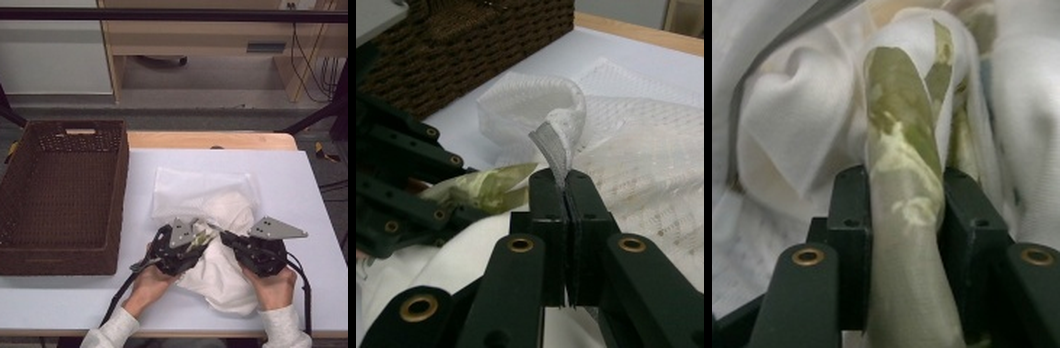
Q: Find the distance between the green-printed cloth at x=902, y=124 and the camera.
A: 0.087 m
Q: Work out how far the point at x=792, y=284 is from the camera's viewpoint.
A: 0.064 m
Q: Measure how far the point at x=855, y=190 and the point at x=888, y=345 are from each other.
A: 0.035 m
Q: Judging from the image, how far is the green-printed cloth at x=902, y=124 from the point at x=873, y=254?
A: 0.030 m
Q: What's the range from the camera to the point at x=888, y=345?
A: 0.072 m
